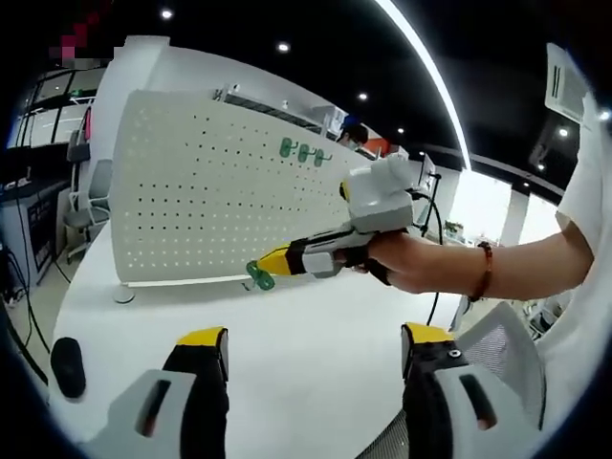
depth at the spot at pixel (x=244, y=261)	17.7 inches.
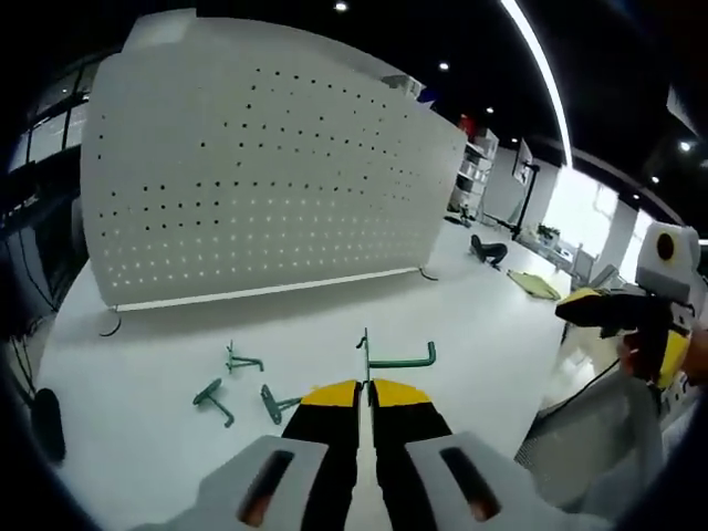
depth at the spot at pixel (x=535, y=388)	11.0 inches.
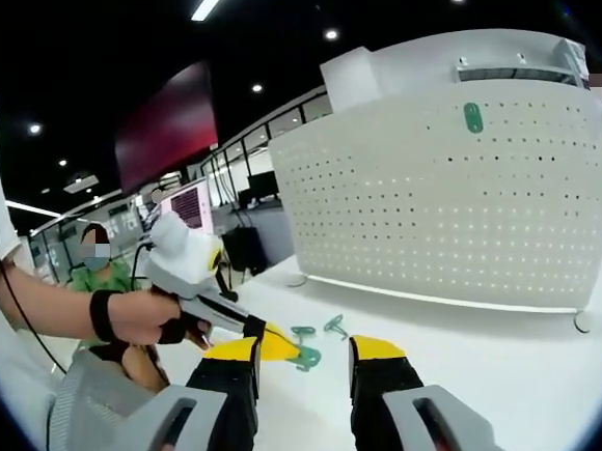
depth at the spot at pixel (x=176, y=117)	23.7 inches.
